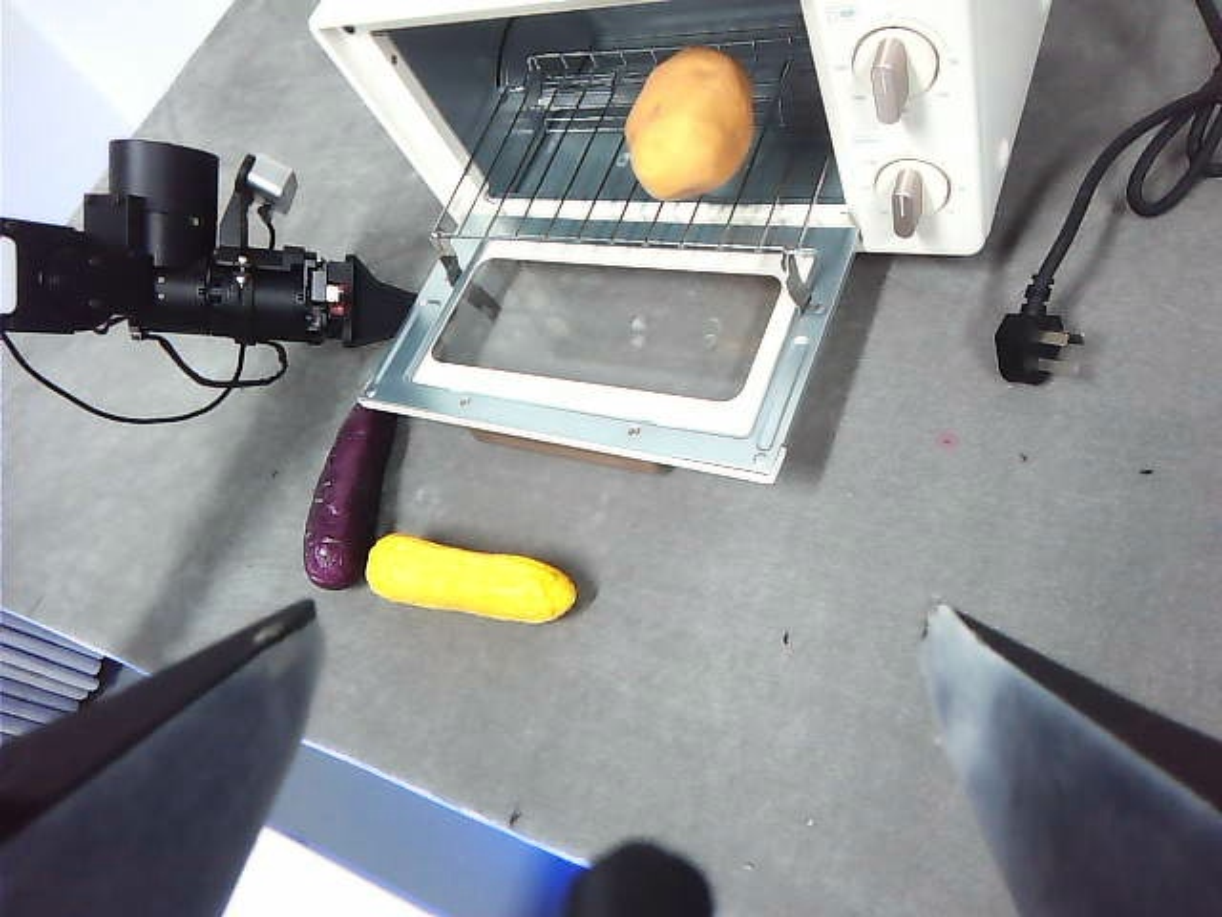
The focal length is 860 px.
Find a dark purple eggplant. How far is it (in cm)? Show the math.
Location: (348, 495)
Edge pixels: (321, 588), (379, 414)
Apparent size = √((379 - 321)² + (588 - 414)²) = 183 px
True size ≈ 12.4 cm
Depth = focal length × true size / apparent size = 860 × 12.4 / 183 = 58.3 cm
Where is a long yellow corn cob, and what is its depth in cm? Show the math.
Location: (470, 579)
Edge pixels: (467, 611), (477, 551)
Apparent size = √((477 - 467)² + (611 - 551)²) = 61 px
True size ≈ 3.4 cm
Depth = focal length × true size / apparent size = 860 × 3.4 / 61 = 47.9 cm
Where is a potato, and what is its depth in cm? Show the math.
Location: (690, 123)
Edge pixels: (691, 46), (691, 199)
Apparent size = 199 - 46 = 153 px
True size ≈ 7.8 cm
Depth = focal length × true size / apparent size = 860 × 7.8 / 153 = 43.8 cm
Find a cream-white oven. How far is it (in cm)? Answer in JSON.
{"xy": [955, 117], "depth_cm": 39.1}
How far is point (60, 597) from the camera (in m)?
0.640
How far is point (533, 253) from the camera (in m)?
0.608
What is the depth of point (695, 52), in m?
0.455
